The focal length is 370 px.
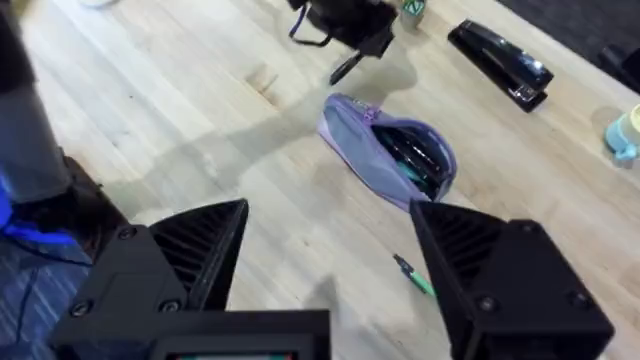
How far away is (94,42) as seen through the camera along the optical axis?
2.173ft

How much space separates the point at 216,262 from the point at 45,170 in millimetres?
419

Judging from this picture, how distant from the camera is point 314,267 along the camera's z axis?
527 millimetres

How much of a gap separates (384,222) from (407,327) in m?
0.146

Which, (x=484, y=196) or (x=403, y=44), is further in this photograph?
(x=403, y=44)

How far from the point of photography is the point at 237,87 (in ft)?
2.030

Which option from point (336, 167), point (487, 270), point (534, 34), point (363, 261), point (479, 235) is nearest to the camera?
point (487, 270)

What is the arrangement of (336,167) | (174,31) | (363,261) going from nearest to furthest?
(363,261) < (336,167) < (174,31)

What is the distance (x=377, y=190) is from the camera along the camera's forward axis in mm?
524

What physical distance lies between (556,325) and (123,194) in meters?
0.610

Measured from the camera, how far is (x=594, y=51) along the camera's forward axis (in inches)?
60.20

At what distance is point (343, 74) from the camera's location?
58.6 cm

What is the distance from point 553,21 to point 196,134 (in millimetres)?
1679

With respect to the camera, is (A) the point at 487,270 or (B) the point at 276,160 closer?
(A) the point at 487,270

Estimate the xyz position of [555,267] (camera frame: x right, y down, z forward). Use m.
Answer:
(0.075, 0.030, 0.119)

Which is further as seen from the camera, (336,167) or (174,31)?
(174,31)

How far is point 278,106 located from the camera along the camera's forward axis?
604mm

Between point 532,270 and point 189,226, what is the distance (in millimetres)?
128

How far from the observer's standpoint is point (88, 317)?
10.5 centimetres

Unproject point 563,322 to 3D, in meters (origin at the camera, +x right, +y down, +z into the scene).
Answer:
(0.066, 0.041, 0.101)

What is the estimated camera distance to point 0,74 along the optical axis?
34.1cm

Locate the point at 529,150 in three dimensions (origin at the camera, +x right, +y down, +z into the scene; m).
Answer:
(0.313, -0.037, 0.557)

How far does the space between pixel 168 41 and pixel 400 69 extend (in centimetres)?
41.3
